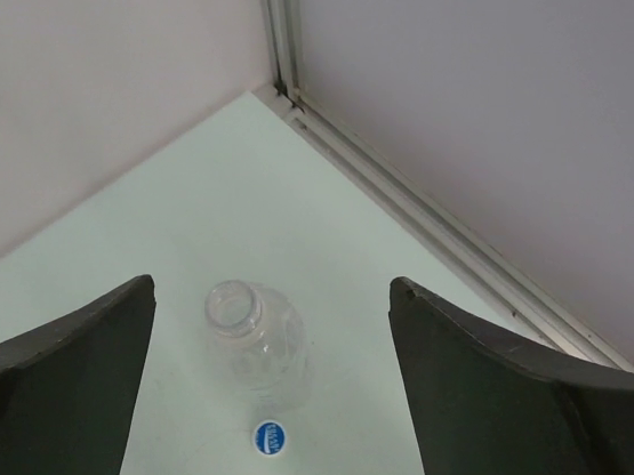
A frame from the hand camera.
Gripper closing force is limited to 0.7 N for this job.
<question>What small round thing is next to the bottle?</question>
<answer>A small blue disc with a white rim, which looks like a cap, is next to the bottle.</answer>
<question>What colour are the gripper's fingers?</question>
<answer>Black or very dark grey</answer>
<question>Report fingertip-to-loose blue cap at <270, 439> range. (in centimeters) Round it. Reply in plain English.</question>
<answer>Distance from the fingertips to the loose blue cap at <270, 439>: 26 cm.</answer>
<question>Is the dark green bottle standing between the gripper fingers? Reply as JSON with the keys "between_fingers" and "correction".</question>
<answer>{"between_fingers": true, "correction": "The bottle is clear, not dark green."}</answer>
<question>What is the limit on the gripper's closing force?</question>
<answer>0.7 N</answer>
